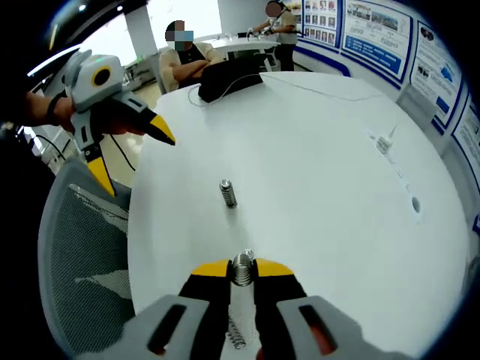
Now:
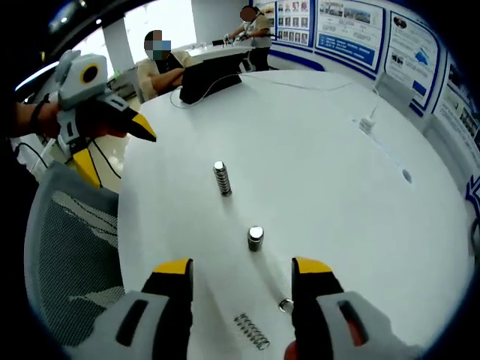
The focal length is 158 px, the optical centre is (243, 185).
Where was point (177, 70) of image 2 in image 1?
[199, 61]
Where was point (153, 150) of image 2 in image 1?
[167, 149]
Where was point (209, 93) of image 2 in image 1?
[229, 92]
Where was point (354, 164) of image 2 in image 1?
[363, 187]
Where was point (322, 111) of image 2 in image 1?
[340, 123]
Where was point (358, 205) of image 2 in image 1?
[359, 231]
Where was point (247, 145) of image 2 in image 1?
[260, 155]
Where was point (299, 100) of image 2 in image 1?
[319, 109]
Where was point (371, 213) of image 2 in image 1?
[370, 241]
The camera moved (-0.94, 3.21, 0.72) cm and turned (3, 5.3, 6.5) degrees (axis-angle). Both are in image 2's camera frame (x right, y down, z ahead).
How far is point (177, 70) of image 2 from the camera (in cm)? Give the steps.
Same point in image 1: (199, 61)
Lens distortion: too large to triangulate
Depth by eye ≈ 73.2 cm
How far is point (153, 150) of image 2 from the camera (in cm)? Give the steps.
Same point in image 1: (167, 149)
Lens distortion: too large to triangulate
Depth by eye ≈ 29.6 cm
